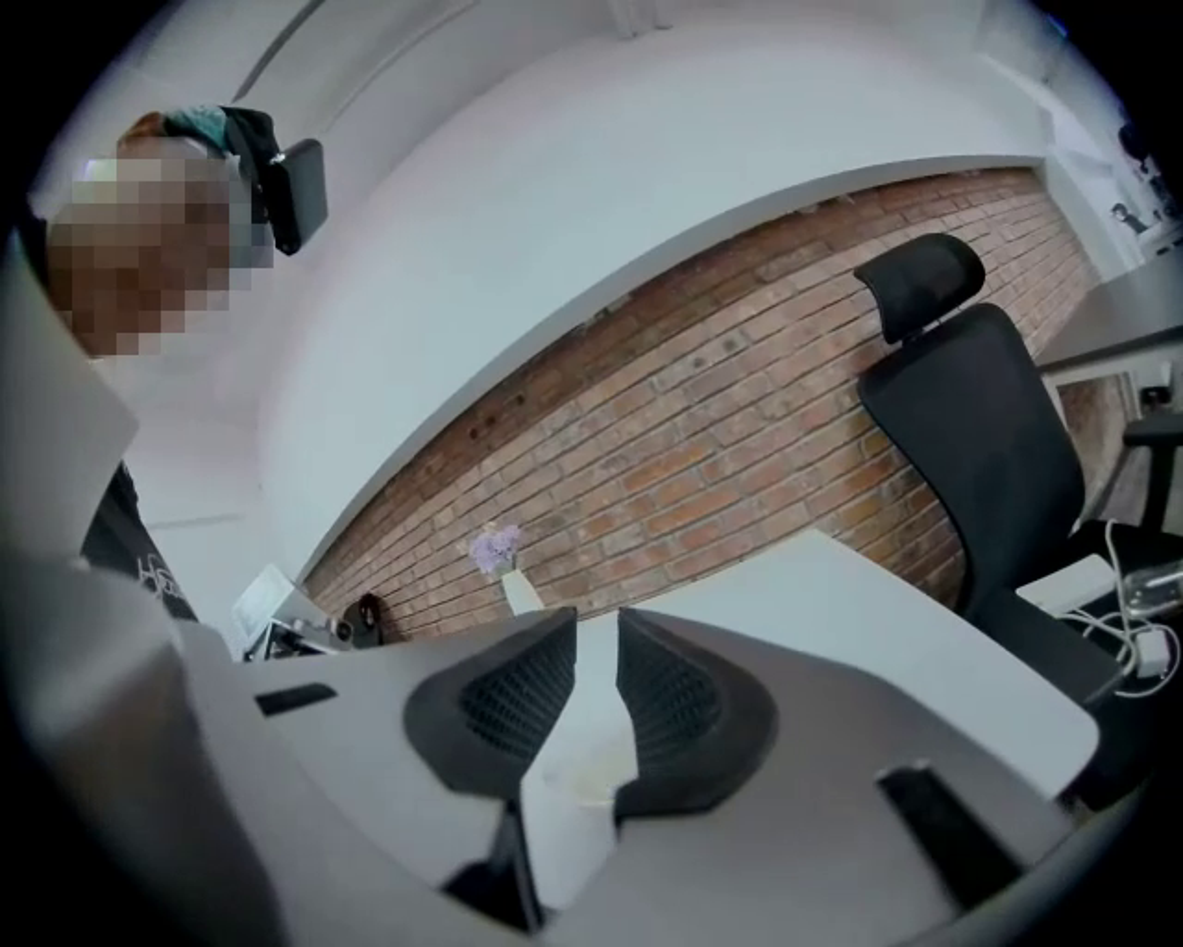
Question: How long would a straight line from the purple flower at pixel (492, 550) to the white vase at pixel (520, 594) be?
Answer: It comes to 141 mm.

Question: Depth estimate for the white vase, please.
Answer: Looks like 670 mm.

